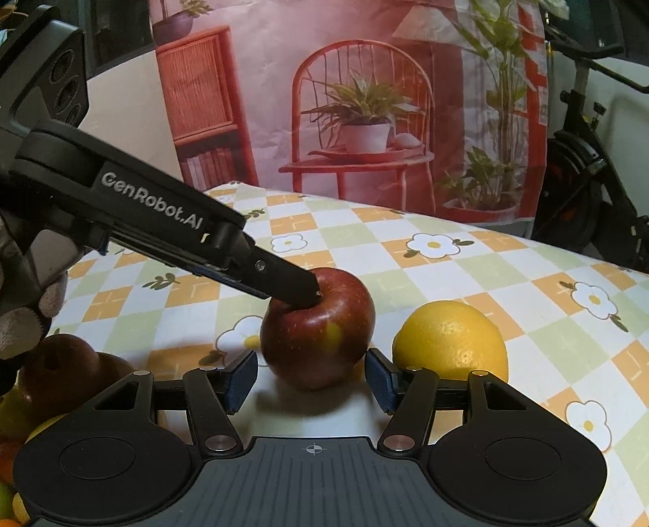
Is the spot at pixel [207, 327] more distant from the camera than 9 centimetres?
yes
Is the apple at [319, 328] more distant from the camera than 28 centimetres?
no
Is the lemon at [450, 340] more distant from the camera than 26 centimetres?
no
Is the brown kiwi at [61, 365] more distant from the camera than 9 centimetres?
yes
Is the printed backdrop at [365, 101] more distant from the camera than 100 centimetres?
no
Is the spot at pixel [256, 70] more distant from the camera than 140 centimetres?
no
